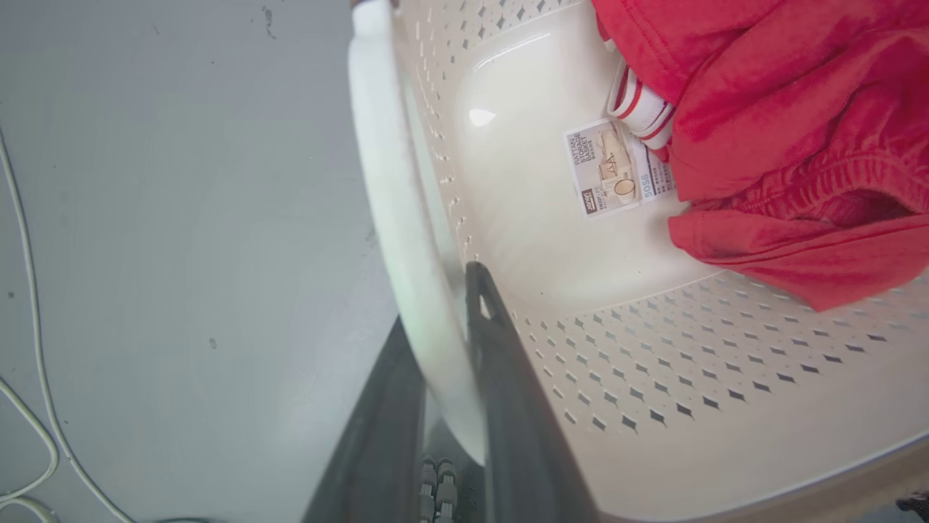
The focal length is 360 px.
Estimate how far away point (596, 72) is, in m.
0.251
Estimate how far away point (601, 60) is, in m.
0.248
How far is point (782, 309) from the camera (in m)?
0.228
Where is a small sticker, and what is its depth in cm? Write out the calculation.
Position in the image: (624, 179)
Edges: (604, 119), (632, 208)
Apparent size = √((632 − 604)² + (208 − 119)²) = 93 px
Real size ≈ 7.0 cm
Depth = focal length × real size / apparent size = 360 × 7.0 / 93 = 27.1 cm
